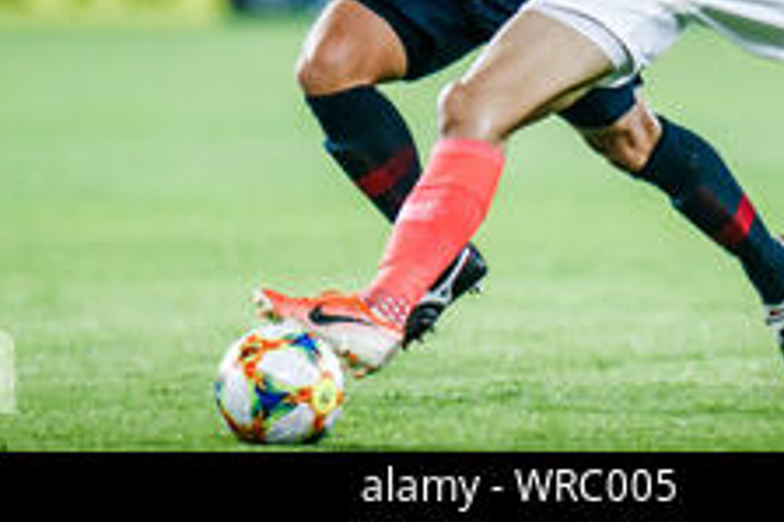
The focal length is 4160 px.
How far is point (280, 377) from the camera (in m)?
8.547
